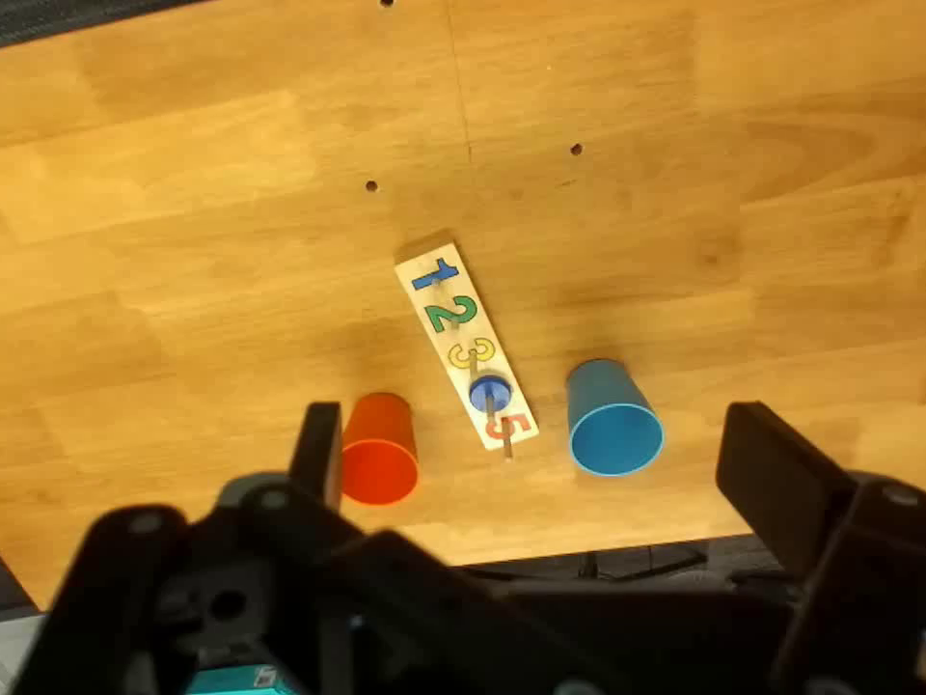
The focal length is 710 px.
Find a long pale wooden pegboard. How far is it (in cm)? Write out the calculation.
Position in the image: (461, 339)
Edge pixels: (441, 361), (496, 333)
Apparent span = sqrt((496 - 441)^2 + (361 - 333)^2) = 62 px
True span ≈ 5.4 cm
Depth = focal length * true span / apparent span = 710 * 5.4 / 62 = 61.8 cm
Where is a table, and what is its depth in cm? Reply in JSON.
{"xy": [756, 241], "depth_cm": 56.6}
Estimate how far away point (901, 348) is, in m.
0.61
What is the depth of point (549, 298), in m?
0.60
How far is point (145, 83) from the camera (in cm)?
52.5
